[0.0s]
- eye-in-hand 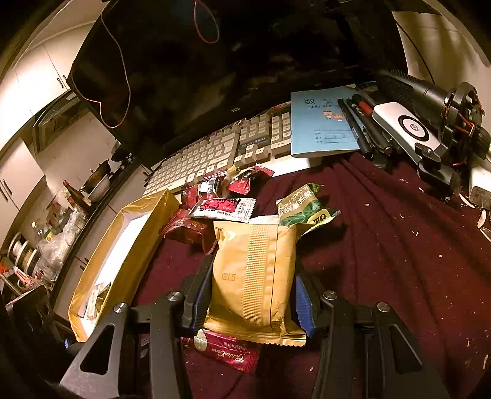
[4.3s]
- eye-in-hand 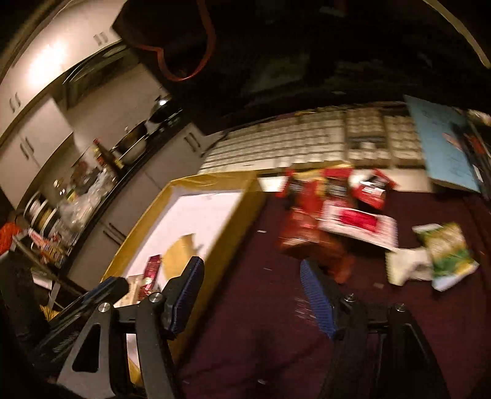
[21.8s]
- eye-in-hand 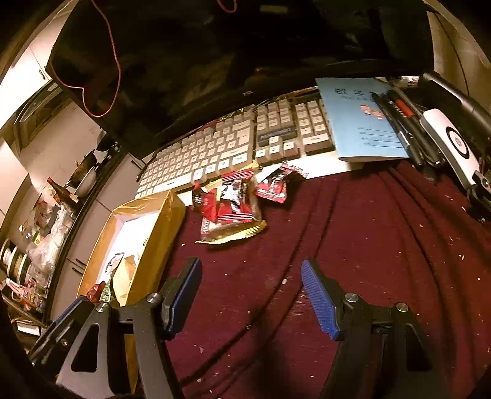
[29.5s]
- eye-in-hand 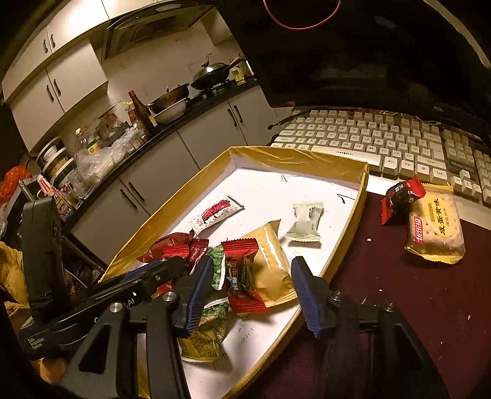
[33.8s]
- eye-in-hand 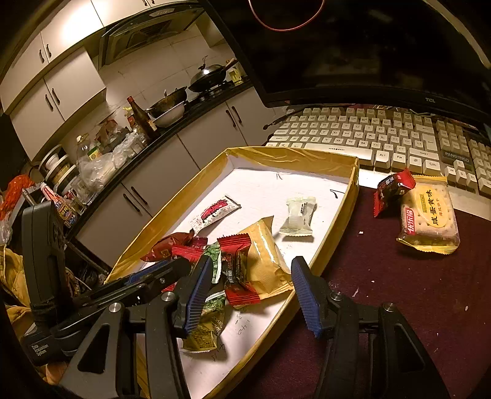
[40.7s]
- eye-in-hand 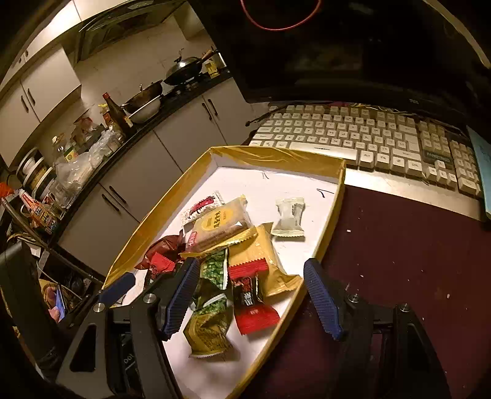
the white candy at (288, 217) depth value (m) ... 0.20
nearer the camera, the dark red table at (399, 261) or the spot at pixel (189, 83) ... dark red table at (399, 261)
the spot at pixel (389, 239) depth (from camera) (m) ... 0.16
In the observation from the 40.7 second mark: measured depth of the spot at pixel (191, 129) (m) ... 1.00
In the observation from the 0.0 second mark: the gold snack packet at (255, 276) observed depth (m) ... 0.09
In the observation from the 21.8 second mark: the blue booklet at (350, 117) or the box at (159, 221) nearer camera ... blue booklet
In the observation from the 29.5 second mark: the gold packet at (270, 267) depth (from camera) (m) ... 0.15
